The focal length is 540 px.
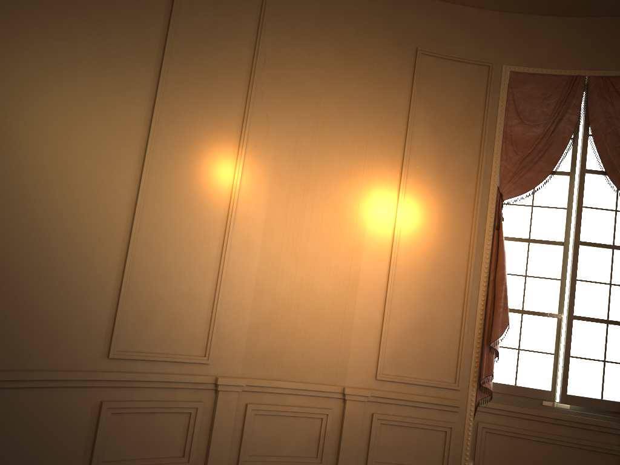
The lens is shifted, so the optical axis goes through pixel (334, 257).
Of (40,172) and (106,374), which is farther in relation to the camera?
(106,374)

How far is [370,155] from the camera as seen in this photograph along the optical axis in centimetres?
442

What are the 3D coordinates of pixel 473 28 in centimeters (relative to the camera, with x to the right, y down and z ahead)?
(121, -201, 470)

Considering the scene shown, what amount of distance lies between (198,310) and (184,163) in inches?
40.0

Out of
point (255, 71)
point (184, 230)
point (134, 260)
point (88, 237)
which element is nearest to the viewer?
point (88, 237)

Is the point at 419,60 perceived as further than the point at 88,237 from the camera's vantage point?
Yes

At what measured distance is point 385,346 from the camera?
4324 mm

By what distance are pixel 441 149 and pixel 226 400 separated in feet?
8.72

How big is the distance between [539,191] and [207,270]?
2932 millimetres

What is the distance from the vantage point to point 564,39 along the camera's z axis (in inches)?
183

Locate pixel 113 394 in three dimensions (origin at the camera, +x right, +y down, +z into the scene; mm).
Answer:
(-1381, 856, 3352)

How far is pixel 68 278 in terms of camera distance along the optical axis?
3127 mm

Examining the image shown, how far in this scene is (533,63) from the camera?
466 centimetres

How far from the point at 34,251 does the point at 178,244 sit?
90 centimetres

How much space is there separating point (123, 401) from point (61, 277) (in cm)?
88

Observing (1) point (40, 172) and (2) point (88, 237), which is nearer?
(1) point (40, 172)

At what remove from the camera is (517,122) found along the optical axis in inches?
181

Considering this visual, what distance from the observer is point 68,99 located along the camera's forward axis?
121 inches

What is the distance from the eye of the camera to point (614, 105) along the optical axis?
449cm

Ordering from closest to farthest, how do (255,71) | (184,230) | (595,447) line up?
1. (184,230)
2. (255,71)
3. (595,447)

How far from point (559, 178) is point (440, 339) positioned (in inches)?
69.8

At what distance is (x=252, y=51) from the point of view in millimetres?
4005

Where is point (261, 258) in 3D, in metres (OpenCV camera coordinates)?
(-0.55, 0.01, 4.00)
